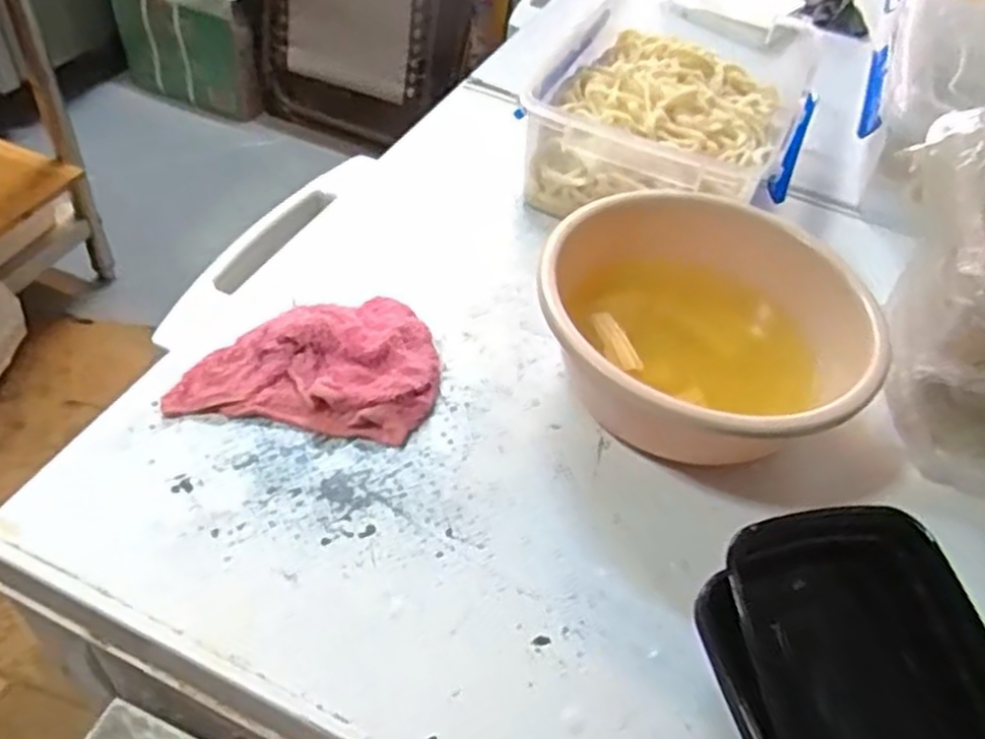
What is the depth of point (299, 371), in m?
0.571
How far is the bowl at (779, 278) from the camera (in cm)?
58.6
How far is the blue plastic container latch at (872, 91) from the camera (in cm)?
88.8
